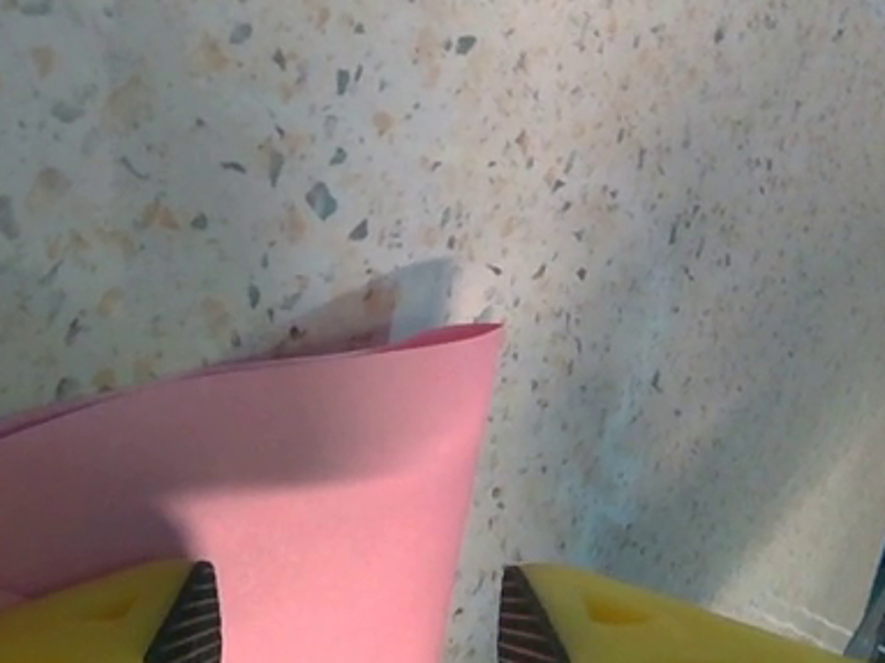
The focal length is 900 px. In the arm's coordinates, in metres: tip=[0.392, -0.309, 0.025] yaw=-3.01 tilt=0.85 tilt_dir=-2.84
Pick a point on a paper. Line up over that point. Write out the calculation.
Paper: pixel (315, 472)
Spot straight below the gripper: (268, 550)
Gap right in the picture ~ 0.007 m
Gap up in the picture ~ 0.007 m
Picture right, in the arm's axes = (cos(yaw), sin(yaw)) = (cos(-3.01), sin(-3.01)) = (-0.991, -0.131)
Picture up, in the arm's axes = (-sin(yaw), cos(yaw)) = (0.131, -0.991)
Move = gap right * picture right + gap up * picture up = 0.007 * (-0.991, -0.131) + 0.007 * (0.131, -0.991) = (-0.006, -0.008) m
New position = tip + move = (0.392, -0.309) + (-0.006, -0.008) = (0.386, -0.317) m
Distance to move = sqrt((-0.006)**2 + (-0.008)**2) = 0.010 m
Lined up before moving (within 0.02 m)? 0.010 < 0.02, so yes
